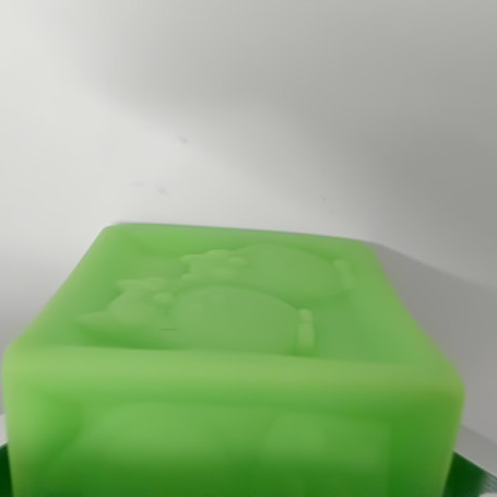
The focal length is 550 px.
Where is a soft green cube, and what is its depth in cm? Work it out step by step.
Position in the image: (201, 361)
Edges: (4, 361), (446, 361)
Size in the image = 446 - 4 = 442 px
Real size ≈ 5.6 cm
Distance = focal length * real size / size in the image = 550 * 5.6 / 442 = 7.0 cm
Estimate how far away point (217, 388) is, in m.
0.068
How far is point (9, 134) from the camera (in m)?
0.108
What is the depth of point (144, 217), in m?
0.112
